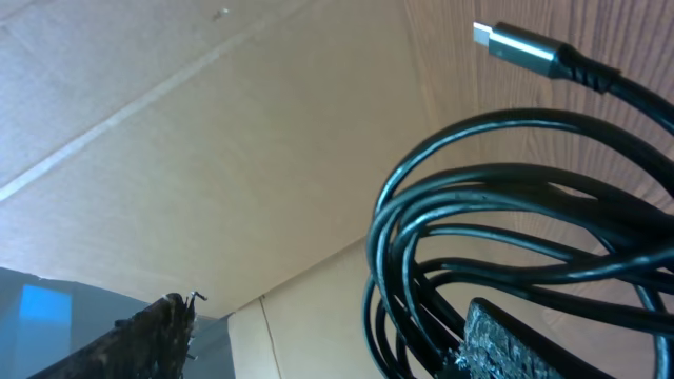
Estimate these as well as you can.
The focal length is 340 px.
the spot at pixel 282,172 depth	26 inches
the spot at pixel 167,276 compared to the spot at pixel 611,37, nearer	the spot at pixel 611,37
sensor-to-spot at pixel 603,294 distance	18 inches
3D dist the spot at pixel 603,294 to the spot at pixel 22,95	30 inches
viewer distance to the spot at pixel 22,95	15 inches
